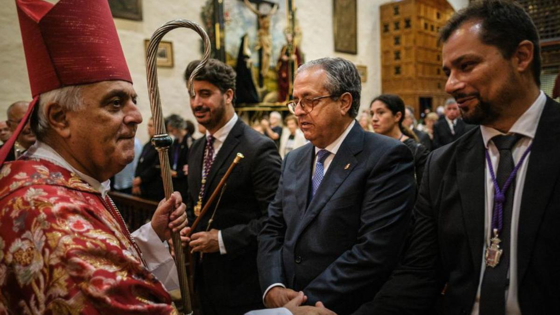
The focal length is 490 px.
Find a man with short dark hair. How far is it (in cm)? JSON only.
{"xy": [234, 203], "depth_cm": 182.5}
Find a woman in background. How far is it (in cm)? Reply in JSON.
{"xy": [395, 129], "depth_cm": 281.1}
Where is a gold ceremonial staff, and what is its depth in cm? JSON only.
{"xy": [165, 138], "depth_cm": 120.5}
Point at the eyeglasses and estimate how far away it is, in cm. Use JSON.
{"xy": [306, 103], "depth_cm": 152.0}
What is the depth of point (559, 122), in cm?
111.3
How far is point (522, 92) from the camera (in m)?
1.147
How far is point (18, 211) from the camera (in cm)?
94.6
